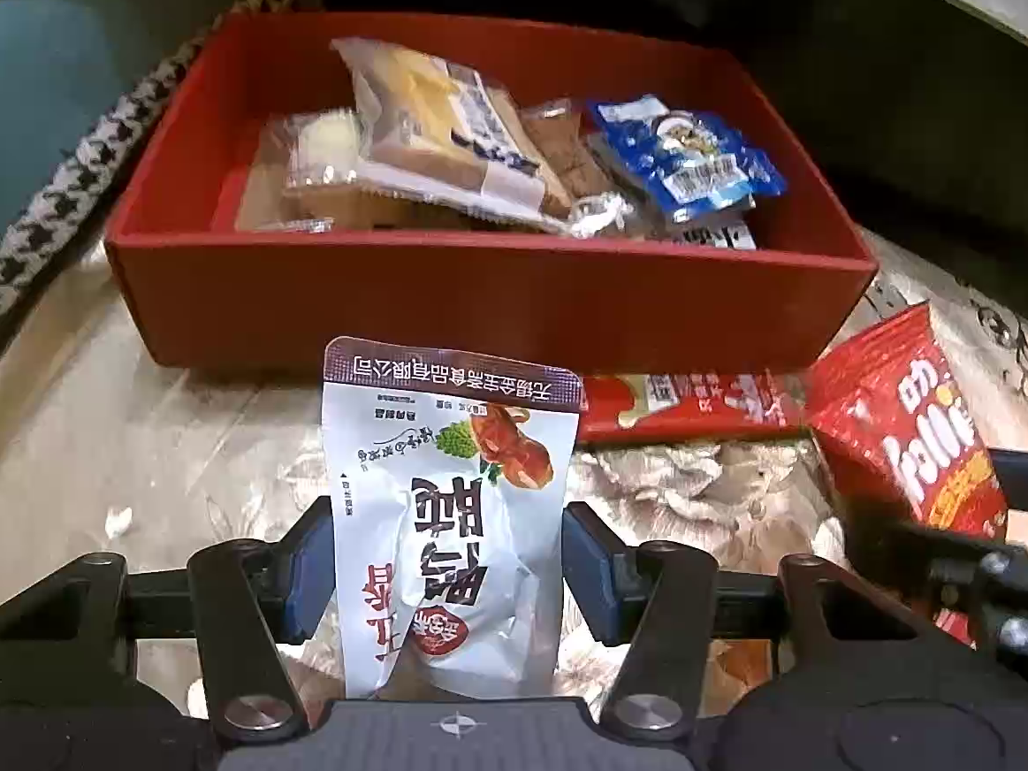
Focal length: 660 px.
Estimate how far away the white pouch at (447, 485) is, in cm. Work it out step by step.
Physical size: about 7.7 cm
Endpoints: (436, 684), (456, 351)
Size in the image = sqrt((456 - 436)^2 + (684 - 351)^2) = 334 px
Depth = focal length * physical size / size in the image = 660 * 7.7 / 334 = 15.2 cm
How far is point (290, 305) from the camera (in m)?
0.215
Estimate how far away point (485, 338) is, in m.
0.235
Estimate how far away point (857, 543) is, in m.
0.134
